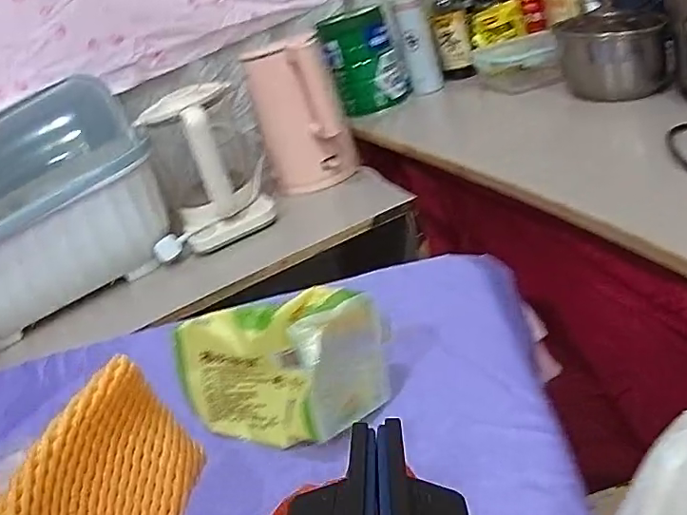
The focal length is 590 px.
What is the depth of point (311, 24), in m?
1.04
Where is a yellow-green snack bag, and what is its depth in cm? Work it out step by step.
Pixel: (291, 371)
Edges: (269, 303), (304, 441)
Size in the image = sqrt((304 - 269)^2 + (441 - 303)^2) = 142 px
Real size: about 10.2 cm
Distance = focal length * real size / size in the image = 590 * 10.2 / 142 = 42.4 cm
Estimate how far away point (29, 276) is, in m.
0.75
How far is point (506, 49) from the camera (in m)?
0.93
